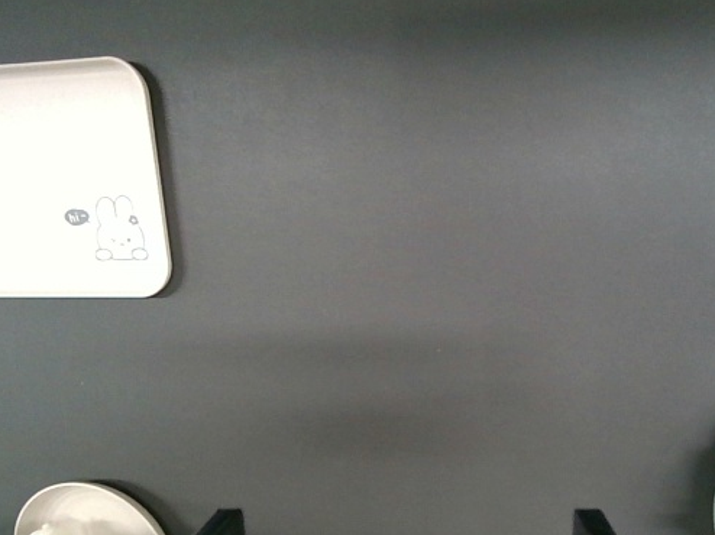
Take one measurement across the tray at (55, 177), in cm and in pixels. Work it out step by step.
True size ~ 23.0 cm
Edges: (70, 60), (70, 298)
Size in pixels = 298 - 60 = 238 px
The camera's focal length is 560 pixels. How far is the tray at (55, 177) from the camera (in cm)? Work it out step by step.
Distance from the camera = focal length * true size / size in pixels = 560 * 23.0 / 238 = 54.1 cm
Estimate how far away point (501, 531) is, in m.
0.555
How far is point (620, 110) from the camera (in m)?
0.451
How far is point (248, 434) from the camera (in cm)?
57.9
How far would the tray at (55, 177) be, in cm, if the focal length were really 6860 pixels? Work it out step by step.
Distance from the camera = focal length * true size / size in pixels = 6860 * 23.0 / 238 = 662.9 cm
